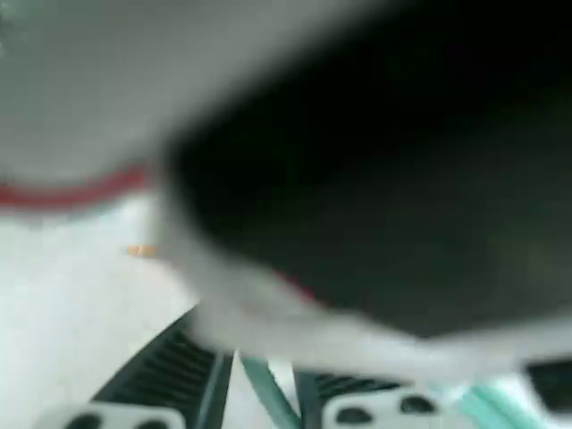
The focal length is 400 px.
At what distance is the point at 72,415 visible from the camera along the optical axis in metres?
0.071

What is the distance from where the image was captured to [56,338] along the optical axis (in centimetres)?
24.8

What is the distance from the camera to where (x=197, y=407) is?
0.079 metres

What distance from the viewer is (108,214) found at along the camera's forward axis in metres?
0.302

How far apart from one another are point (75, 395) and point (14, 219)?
132 millimetres

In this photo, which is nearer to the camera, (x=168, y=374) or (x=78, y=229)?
(x=168, y=374)

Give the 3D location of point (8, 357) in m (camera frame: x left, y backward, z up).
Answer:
(0.168, -0.235, -0.084)

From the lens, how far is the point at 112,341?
254mm

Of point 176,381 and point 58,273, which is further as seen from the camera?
point 58,273

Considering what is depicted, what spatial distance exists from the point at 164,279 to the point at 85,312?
2.05 inches

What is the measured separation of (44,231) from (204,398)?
0.841ft

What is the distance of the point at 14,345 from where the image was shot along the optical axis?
239 mm

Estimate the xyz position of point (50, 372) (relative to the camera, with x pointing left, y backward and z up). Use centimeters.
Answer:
(14.4, -23.7, -9.2)

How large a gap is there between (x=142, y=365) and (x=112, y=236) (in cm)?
22.8

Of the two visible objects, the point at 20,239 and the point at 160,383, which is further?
the point at 20,239

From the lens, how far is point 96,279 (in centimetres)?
27.3

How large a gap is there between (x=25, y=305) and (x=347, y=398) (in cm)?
25.2

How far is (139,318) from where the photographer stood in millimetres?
266

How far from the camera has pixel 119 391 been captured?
8.0cm

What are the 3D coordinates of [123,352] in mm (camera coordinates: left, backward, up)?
(107, -252, -86)
